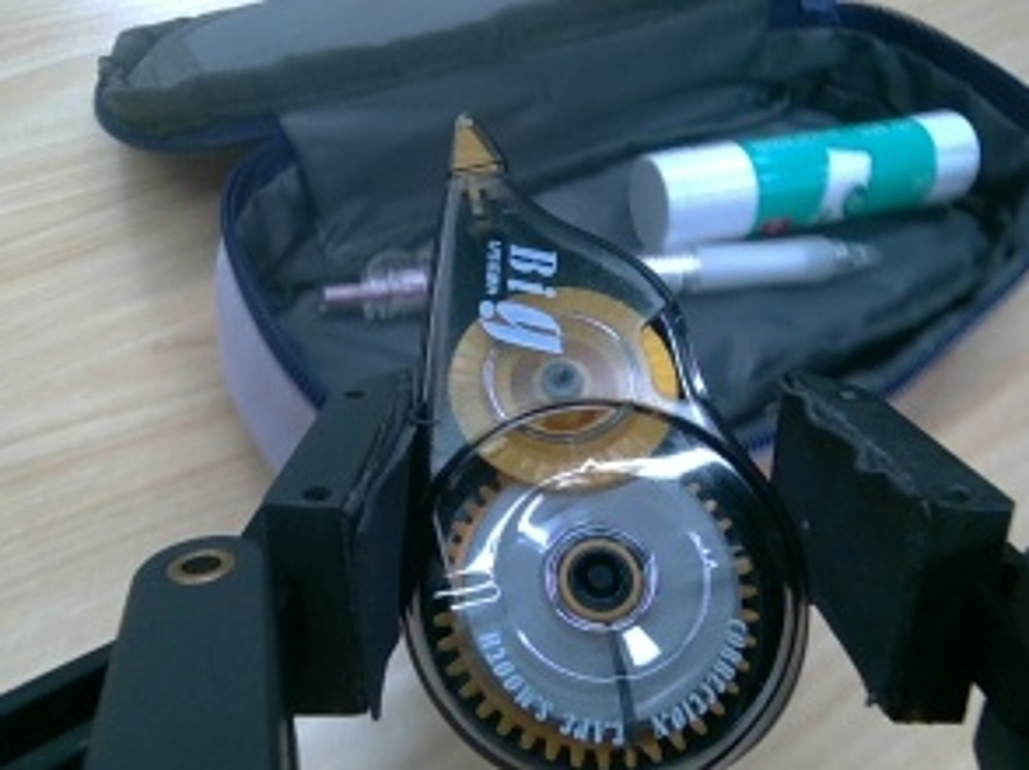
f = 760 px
Q1. Give me the width of the green label, please.
[1] 2.3 centimeters [2] 1.2 centimeters
A1. [1]

Q2. depth of the slim silver pen
[1] 6.1 centimeters [2] 19.7 centimeters [3] 11.0 centimeters
A2. [2]

Q3. If you measured straight from the slim silver pen at [750, 267] to the green label at [803, 169] with a ruler, what would you get?
[1] 3.0 centimeters [2] 6.6 centimeters [3] 14.5 centimeters
A3. [1]

